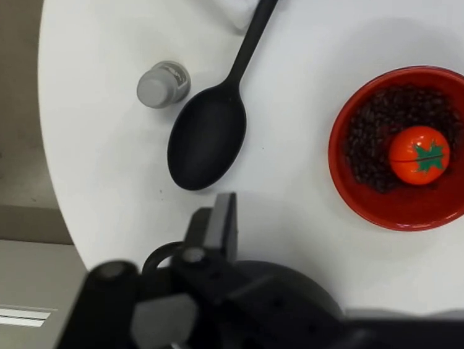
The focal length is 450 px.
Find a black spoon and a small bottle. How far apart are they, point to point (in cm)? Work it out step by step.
Black spoon: at (208, 131), depth ≈ 47.4 cm
Small bottle: at (164, 82), depth ≈ 43.0 cm
Difference across the image ≈ 5.6 cm
Depth difference = 47.4 - 43.0 = 4.4 cm
Total distance = sqrt(difference across the image^2 + depth difference^2) = sqrt(5.6^2 + 4.4^2) = 7.1 cm
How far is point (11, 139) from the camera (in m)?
1.34
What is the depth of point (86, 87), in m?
0.50
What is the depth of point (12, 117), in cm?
131.8
